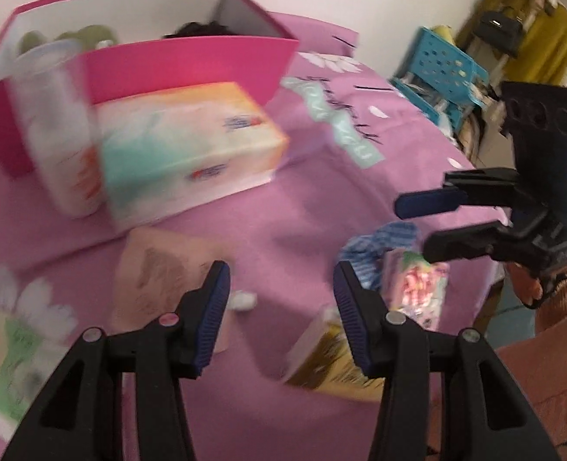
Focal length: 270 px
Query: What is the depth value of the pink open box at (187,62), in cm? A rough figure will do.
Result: 16 centimetres
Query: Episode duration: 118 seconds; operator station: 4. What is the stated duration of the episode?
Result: 118 seconds
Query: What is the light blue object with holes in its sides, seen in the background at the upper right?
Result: A plastic basket
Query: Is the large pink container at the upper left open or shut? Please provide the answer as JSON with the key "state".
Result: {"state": "open"}
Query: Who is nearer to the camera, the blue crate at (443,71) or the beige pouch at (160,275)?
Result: the beige pouch
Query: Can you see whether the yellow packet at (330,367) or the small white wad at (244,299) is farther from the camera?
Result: the small white wad
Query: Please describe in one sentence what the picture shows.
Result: Black gripper fingers reach over a surface covered with a purple floral cloth, on which various small items and packages are scattered, while another gripper appears at the right.
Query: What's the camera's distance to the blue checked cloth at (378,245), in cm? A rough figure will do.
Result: 19 centimetres
